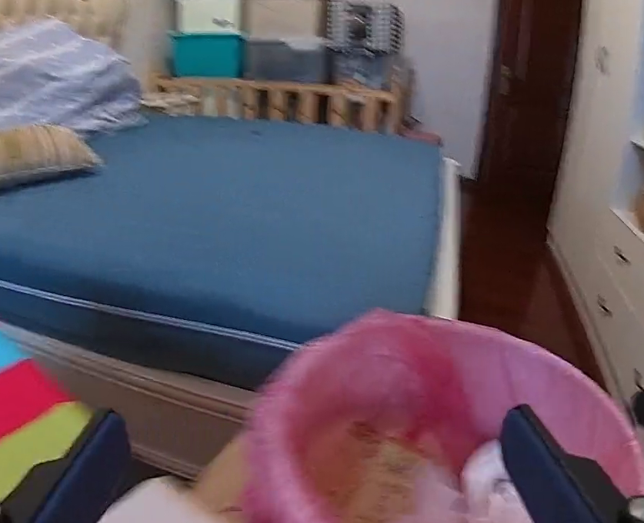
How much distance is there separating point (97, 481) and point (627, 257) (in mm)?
1773

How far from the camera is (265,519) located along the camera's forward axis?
19.5 centimetres

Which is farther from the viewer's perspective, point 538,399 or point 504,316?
point 504,316

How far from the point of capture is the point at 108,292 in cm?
72.4

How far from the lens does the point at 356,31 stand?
2.81 m

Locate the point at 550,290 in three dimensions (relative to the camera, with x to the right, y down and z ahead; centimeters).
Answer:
(118.1, 13.9, 225.5)

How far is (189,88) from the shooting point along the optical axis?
324.0 centimetres

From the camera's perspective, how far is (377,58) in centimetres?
287.5

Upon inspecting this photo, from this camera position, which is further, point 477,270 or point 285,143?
point 477,270

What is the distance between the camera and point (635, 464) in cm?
21.6

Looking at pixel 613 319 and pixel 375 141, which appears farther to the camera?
pixel 375 141

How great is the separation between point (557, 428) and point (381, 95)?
2870 millimetres

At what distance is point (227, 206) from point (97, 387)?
47.1 centimetres

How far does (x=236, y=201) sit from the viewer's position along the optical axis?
3.488ft

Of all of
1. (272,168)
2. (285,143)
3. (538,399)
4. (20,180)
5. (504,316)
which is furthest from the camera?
(504,316)

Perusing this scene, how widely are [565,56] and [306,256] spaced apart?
335.6 centimetres

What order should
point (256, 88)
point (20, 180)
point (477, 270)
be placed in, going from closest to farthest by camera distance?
point (20, 180), point (477, 270), point (256, 88)

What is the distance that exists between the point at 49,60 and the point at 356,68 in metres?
1.97

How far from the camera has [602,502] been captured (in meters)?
0.07

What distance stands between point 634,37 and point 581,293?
115.6 cm

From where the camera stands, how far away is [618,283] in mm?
1493

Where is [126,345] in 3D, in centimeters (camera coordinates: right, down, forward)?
(-32.9, 14.0, 74.4)

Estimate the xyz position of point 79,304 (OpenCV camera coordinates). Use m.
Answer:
(-0.416, 0.070, 0.739)
